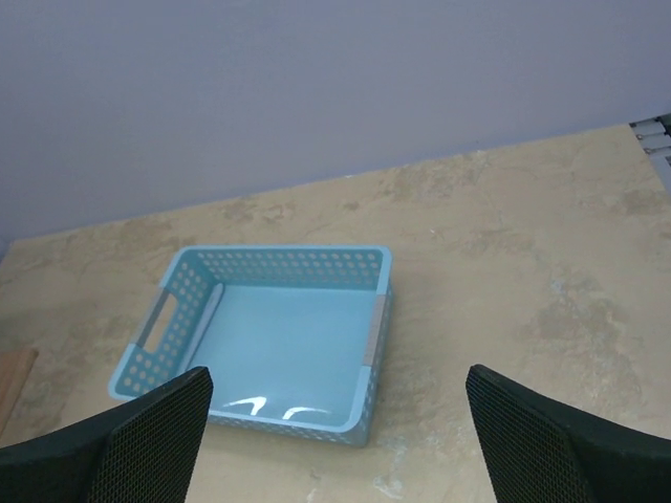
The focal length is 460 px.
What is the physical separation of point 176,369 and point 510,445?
0.551 m

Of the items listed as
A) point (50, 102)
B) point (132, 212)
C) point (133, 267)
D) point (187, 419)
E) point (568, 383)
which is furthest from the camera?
point (132, 212)

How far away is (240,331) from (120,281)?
270mm

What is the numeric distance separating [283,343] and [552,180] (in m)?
0.416

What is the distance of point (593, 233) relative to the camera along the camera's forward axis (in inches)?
21.13

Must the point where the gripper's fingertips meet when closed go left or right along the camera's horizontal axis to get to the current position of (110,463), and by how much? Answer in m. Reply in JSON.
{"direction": "left", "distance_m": 0.041}

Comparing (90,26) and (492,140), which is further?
(492,140)

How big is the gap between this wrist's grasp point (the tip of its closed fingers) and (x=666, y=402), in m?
0.415

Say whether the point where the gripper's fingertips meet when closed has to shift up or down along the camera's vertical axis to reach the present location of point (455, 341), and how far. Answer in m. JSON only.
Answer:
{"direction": "down", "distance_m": 0.063}

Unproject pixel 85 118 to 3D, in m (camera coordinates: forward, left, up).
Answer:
(0.683, 0.372, 0.197)

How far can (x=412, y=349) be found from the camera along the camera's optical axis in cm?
51.7

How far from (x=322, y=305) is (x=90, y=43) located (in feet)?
1.473

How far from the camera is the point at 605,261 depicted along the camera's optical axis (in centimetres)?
51.1

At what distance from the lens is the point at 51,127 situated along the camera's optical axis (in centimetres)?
69.9

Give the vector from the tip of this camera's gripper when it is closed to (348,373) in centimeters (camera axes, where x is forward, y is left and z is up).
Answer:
(37.5, -1.4, -10.2)

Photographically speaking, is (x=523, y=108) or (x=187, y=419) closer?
(x=187, y=419)

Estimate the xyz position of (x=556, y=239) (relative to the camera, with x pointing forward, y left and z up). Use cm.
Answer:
(54.9, -27.0, 1.5)

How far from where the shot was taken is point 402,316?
0.547 metres

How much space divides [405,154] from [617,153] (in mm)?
290

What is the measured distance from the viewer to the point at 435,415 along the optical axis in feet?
1.524

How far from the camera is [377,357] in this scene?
1.585 feet

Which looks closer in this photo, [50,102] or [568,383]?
[568,383]

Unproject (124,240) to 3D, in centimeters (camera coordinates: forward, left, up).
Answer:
(80.5, 37.1, 1.9)

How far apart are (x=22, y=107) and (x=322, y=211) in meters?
0.465

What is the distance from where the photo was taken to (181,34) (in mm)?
572

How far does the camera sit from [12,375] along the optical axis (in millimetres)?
666

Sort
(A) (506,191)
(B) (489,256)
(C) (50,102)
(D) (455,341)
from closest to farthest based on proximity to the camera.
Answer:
(D) (455,341) → (B) (489,256) → (A) (506,191) → (C) (50,102)
